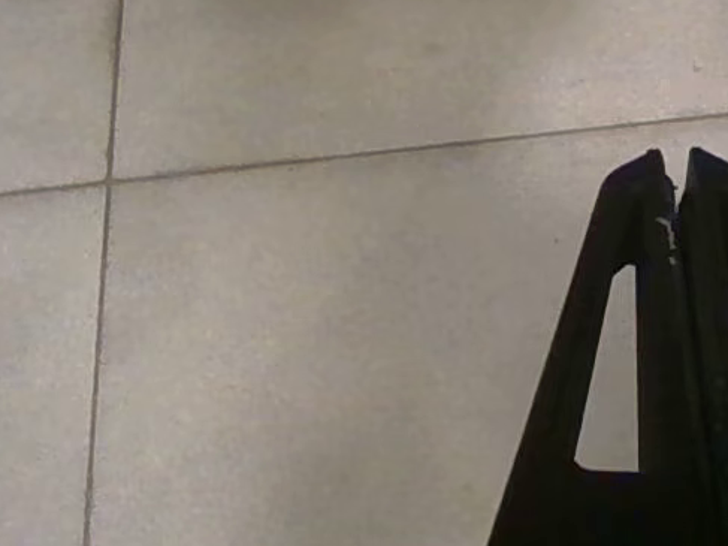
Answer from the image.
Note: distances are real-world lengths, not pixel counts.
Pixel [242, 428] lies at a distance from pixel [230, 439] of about 1.1 centimeters.
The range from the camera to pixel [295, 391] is 74.1 centimeters.
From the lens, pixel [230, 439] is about 74.6 centimeters away.
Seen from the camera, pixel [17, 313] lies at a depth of 81.4 centimeters.
